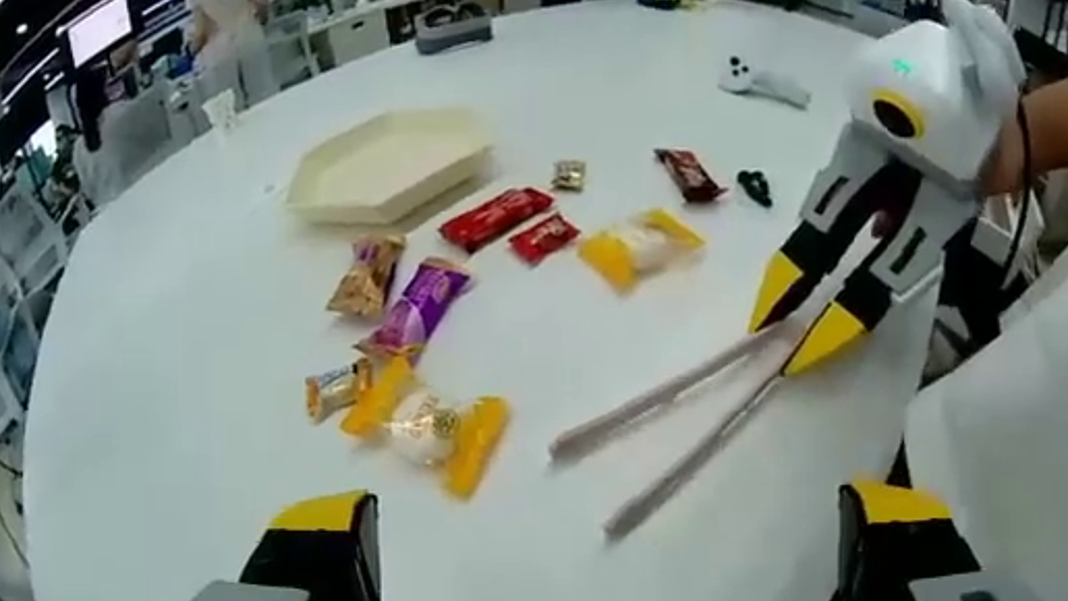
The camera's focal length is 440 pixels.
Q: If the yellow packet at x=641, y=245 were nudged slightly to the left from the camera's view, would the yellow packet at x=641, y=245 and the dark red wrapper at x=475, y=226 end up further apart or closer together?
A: closer together
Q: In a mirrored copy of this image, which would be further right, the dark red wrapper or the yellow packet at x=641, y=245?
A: the dark red wrapper
